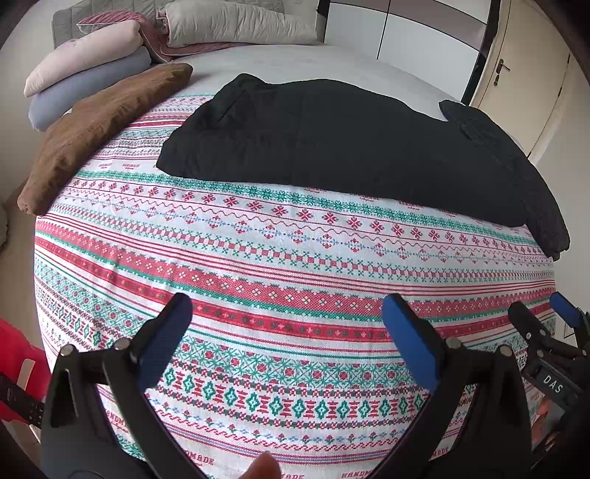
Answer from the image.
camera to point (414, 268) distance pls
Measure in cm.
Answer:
21.3
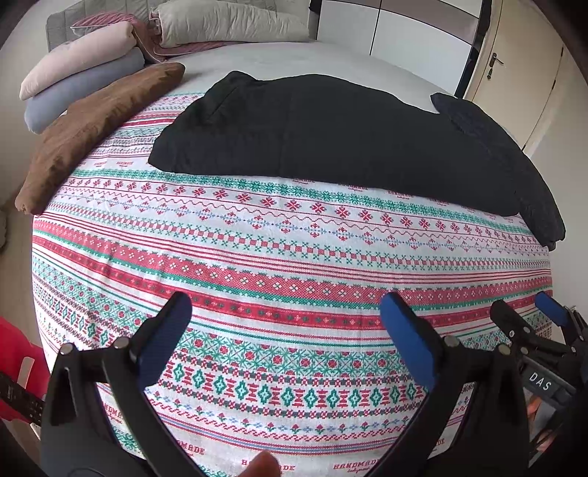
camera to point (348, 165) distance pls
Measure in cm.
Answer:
25.0
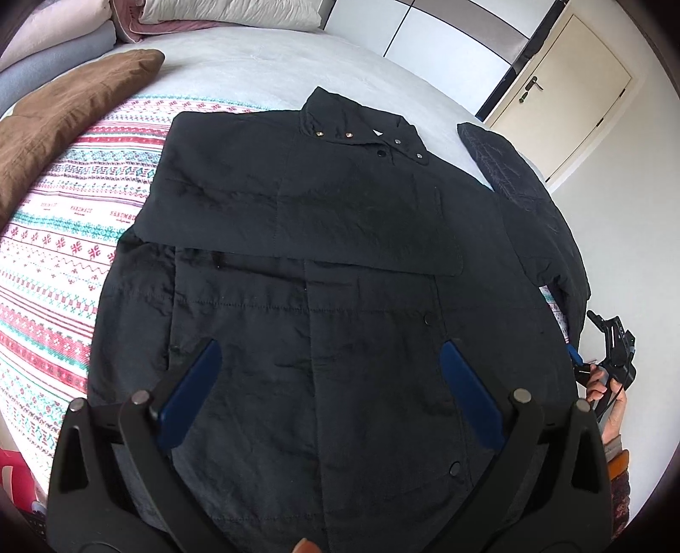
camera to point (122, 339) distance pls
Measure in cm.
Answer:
14.8
